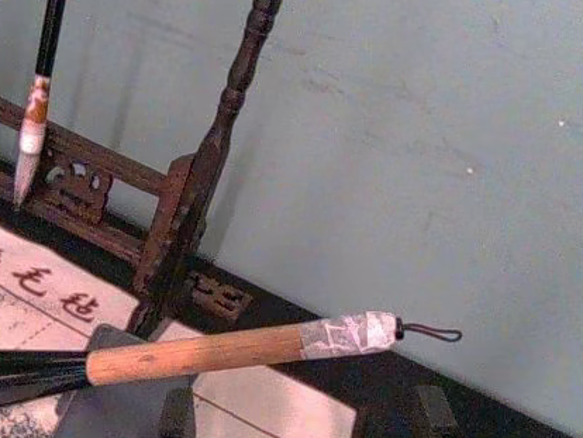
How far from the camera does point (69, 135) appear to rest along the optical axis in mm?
318

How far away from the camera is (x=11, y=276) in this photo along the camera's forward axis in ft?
1.147

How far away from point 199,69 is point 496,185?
23.1 centimetres

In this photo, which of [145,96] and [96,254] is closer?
[96,254]

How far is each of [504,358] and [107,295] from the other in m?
0.300

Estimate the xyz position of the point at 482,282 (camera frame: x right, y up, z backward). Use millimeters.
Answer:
(142, -47, -414)

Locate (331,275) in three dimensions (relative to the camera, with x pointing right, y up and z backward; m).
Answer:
(0.032, -0.045, -0.443)

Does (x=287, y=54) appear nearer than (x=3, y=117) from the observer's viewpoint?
No

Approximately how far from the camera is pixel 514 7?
34.9 centimetres

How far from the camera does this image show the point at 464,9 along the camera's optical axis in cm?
35.6

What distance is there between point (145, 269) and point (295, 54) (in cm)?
18.5

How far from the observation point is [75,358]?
0.212 m

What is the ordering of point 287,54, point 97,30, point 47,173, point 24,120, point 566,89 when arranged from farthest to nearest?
1. point 97,30
2. point 287,54
3. point 566,89
4. point 47,173
5. point 24,120

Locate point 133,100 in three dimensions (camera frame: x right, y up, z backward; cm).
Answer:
(-12.6, 9.4, -43.8)

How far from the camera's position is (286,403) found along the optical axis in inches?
13.44

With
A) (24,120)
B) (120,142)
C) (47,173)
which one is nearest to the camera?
(24,120)

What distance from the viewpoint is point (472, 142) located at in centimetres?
38.3

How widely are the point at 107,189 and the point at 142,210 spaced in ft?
0.468

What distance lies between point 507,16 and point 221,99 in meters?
0.195

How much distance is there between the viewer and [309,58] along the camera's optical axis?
15.43 inches

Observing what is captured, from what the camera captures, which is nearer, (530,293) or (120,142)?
(530,293)

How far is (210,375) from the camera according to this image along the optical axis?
13.42 inches

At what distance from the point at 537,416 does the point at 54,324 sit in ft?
1.202
